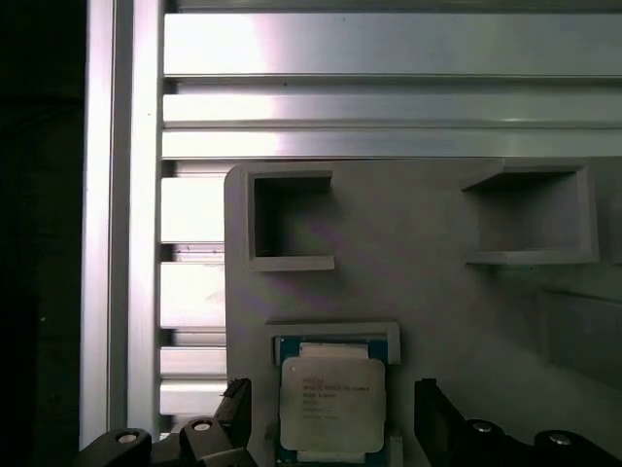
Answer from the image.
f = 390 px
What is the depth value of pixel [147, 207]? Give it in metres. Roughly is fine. approx. 0.18m
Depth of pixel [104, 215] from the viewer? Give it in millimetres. approx. 181mm
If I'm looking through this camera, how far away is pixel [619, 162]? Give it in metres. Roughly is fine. approx. 0.18m
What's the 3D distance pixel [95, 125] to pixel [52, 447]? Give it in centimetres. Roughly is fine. approx. 118cm
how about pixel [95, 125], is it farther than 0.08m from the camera yes
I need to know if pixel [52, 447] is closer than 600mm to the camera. no
